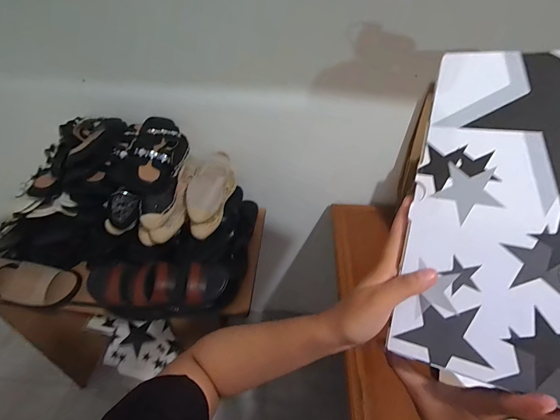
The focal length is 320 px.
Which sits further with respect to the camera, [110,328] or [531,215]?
[110,328]

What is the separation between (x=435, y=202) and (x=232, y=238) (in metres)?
0.67

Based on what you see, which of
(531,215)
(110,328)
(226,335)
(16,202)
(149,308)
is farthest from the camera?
(110,328)

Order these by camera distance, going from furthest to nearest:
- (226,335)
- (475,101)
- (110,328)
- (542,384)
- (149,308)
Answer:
(110,328) > (149,308) > (226,335) > (475,101) > (542,384)

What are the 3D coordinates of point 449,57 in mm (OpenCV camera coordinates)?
(160, -143, 309)

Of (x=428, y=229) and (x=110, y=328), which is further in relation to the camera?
(x=110, y=328)

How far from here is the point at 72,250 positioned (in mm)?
845

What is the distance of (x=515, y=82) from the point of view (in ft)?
0.94

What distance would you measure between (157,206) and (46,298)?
33.7 cm

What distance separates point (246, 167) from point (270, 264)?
1.350ft

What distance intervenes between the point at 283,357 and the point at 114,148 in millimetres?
674

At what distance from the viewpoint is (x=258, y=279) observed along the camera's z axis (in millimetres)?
1313

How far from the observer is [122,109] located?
37.29 inches

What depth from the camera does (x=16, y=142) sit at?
721 millimetres

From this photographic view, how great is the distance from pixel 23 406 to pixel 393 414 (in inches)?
52.20

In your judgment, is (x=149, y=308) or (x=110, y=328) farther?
(x=110, y=328)

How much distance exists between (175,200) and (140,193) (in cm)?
8.0

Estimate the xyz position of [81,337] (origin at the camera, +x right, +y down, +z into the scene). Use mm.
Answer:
(-739, 476, 1197)

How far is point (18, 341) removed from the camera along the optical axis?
133.6 cm

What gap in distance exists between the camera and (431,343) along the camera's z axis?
26.4 centimetres

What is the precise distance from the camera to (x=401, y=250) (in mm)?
291

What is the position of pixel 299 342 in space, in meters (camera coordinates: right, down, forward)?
(0.019, 0.129, 0.316)

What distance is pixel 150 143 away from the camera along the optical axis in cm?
81.6
